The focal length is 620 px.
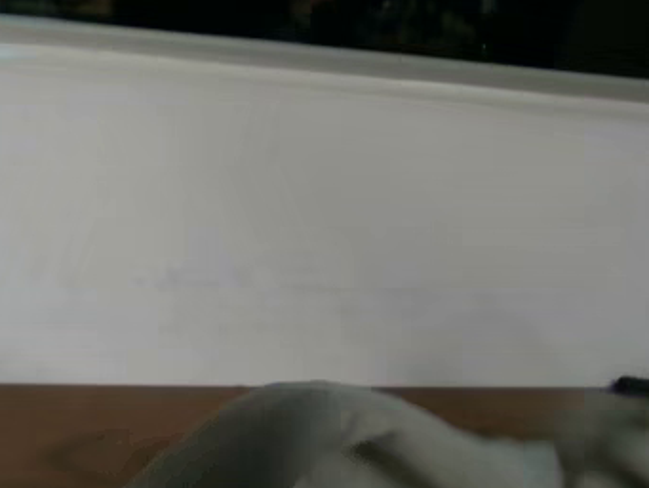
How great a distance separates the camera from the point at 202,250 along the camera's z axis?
0.605 meters

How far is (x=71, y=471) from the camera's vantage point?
0.555 meters

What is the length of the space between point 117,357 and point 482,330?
0.422 meters

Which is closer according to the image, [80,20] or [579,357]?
[80,20]

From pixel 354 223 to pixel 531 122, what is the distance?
0.189 meters

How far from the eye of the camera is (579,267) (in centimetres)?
74.0

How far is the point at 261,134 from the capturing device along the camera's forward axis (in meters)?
0.559

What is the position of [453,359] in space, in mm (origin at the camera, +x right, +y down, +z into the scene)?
(151, 139, 771)

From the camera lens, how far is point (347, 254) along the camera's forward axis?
65.0cm

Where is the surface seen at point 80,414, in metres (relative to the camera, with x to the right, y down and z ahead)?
(-0.257, 0.180, 0.617)

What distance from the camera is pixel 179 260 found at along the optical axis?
23.76 inches

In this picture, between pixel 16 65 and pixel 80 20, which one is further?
pixel 80 20

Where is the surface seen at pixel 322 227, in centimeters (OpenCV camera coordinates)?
(-0.5, -1.6, 62.6)

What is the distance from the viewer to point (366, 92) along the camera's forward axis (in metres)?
0.565

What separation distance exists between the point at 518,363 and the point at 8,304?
601 millimetres

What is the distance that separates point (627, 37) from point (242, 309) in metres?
0.473

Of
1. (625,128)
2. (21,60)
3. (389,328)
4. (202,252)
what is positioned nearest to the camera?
(21,60)

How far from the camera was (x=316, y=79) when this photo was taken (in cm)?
54.7

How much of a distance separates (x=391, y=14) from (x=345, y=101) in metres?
0.102

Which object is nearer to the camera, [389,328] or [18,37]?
[18,37]

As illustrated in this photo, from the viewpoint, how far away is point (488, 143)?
62.5 centimetres

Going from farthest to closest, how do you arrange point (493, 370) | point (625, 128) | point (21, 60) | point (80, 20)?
point (493, 370) → point (625, 128) → point (80, 20) → point (21, 60)

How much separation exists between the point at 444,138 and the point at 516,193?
109 millimetres
